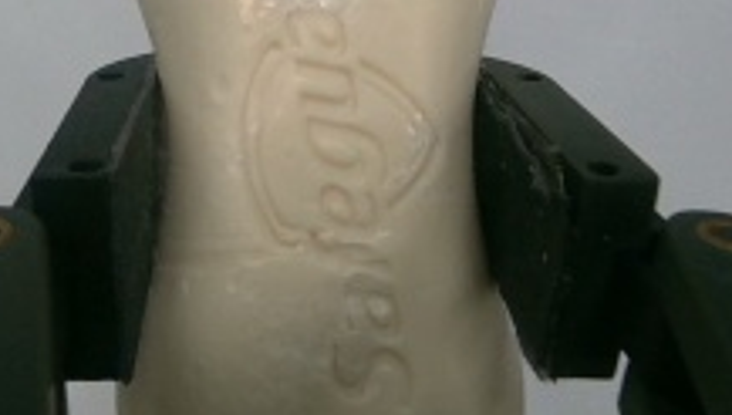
Tell me the distance from the viewpoint to the spot at pixel (48, 55).
1: 9.6 centimetres
2: 4.5 centimetres
3: 20.7 centimetres
3
What's the z-distance of the spot at pixel (75, 38) from the camera?
1: 20.8 centimetres
2: 5.0 centimetres
3: 10.2 centimetres
1
Need depth of the spot at pixel (716, 72) from the camera.
1: 13.2 centimetres
2: 23.2 centimetres
2
Checking: how far is the spot at pixel (710, 42) from my camera right now?
1: 23.3 centimetres
2: 47.1 centimetres
1
What is the distance between the camera and the spot at pixel (693, 153)?
1: 39.4 centimetres
2: 22.8 centimetres
2
Find the depth of the spot at pixel (5, 86).
1: 42.1 centimetres
2: 86.8 centimetres
3: 9.9 centimetres
4: 20.4 centimetres
4
